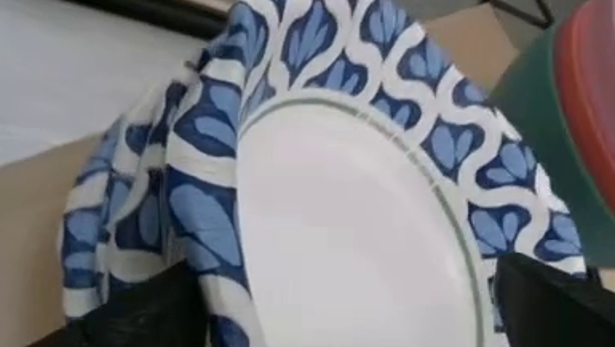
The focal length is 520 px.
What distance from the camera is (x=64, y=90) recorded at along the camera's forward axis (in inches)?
13.04

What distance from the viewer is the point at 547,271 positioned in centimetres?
9.3

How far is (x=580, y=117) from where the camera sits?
23.5 cm

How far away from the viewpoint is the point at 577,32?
0.810ft

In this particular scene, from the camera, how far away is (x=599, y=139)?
22.9 centimetres

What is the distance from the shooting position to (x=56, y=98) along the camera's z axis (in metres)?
0.326

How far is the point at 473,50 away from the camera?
14.89 inches

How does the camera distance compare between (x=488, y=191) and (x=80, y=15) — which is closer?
(x=488, y=191)

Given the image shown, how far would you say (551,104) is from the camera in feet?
0.818

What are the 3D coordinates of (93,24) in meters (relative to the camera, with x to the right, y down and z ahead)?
(-0.148, -0.103, 0.359)

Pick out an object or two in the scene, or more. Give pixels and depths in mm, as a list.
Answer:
- top bowl [350, 263]: 173 mm

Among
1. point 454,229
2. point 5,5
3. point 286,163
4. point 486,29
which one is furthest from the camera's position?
point 486,29

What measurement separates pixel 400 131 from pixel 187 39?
0.838ft

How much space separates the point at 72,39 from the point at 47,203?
21.5 centimetres

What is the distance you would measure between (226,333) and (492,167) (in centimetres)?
15.4

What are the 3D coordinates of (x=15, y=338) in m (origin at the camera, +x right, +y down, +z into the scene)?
(-0.088, 0.049, 0.152)

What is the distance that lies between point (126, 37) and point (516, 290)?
13.58 inches

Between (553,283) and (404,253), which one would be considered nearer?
(553,283)
